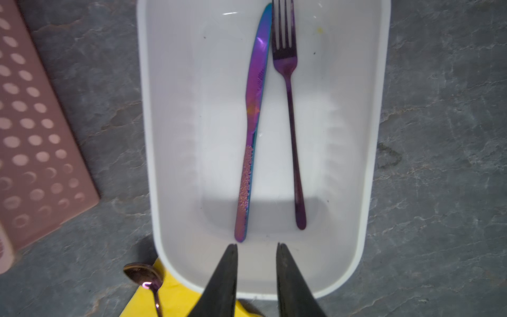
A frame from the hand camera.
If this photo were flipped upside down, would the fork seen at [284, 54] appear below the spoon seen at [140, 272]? Yes
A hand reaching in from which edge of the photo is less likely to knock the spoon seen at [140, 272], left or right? Right
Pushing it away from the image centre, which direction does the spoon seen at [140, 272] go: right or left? Left
